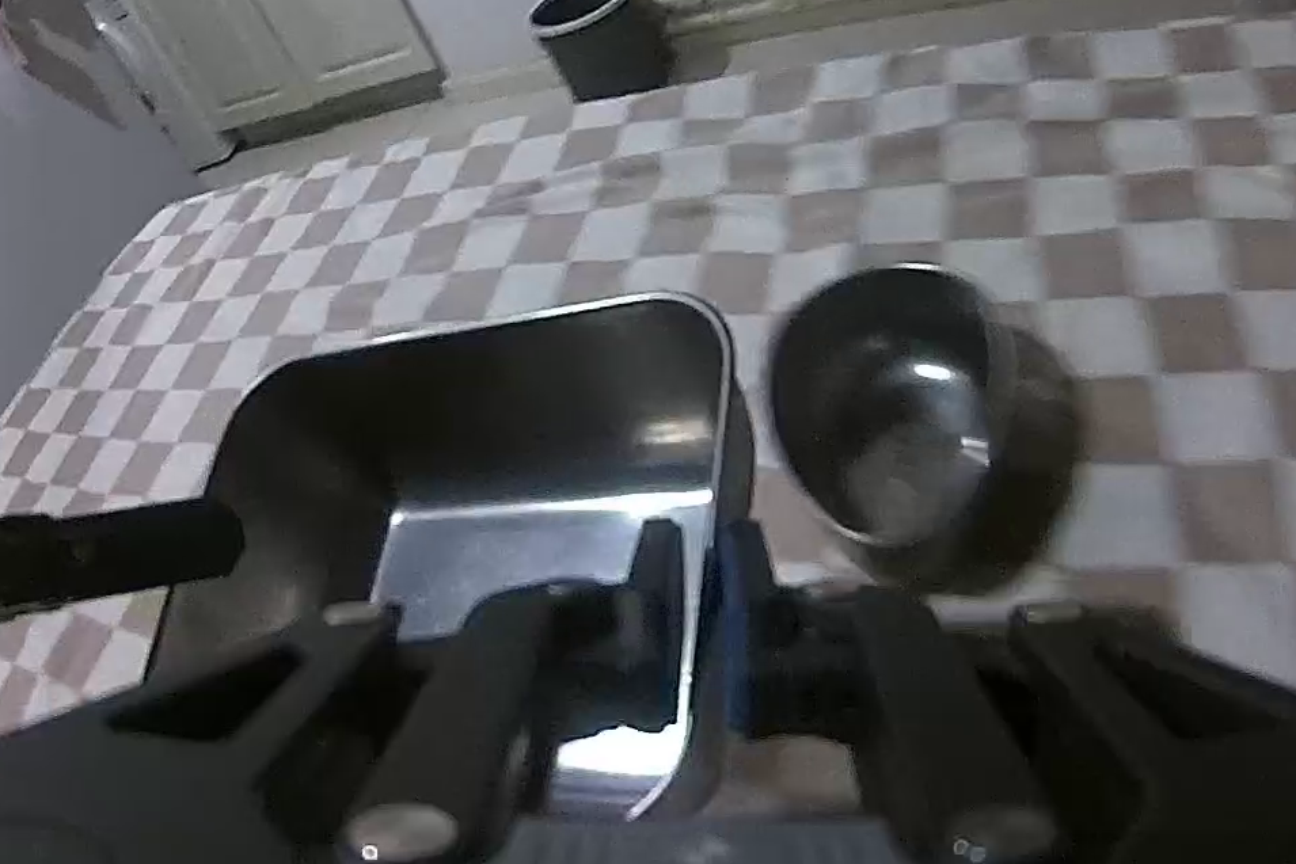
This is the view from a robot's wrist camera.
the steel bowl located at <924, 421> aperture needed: 11.3 cm
